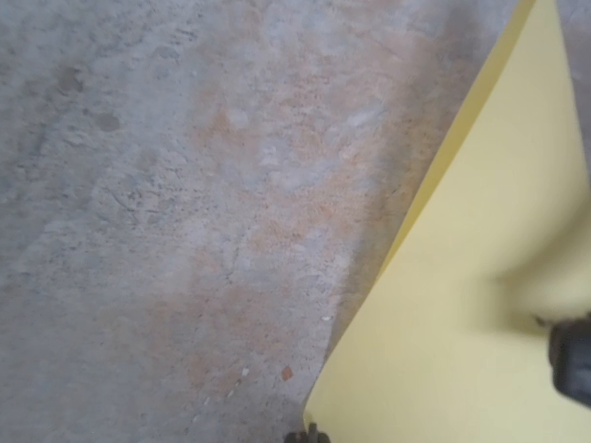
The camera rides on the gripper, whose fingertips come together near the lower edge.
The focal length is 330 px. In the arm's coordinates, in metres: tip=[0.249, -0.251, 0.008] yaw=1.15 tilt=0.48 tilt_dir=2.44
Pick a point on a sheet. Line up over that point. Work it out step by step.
Sheet: pixel (465, 306)
Where the gripper would land: (311, 441)
Gap right in the image ≈ 0.042 m
Gap up in the image ≈ 0.036 m
Image right, in the arm's axes = (cos(yaw), sin(yaw)) = (cos(1.15), sin(1.15)) = (0.408, 0.913)
Image up, in the arm's axes = (-sin(yaw), cos(yaw)) = (-0.913, 0.408)
Move = gap right * image right + gap up * image up = 0.042 * (0.408, 0.913) + 0.036 * (-0.913, 0.408) = (-0.016, 0.053) m
Goal = tip + move = (0.249, -0.251) + (-0.016, 0.053) = (0.233, -0.198) m
Length of the move = sqrt((-0.016)^2 + 0.053^2) = 0.055 m
Lined up already (within 0.02 m)? 0.055 >= 0.02, so no
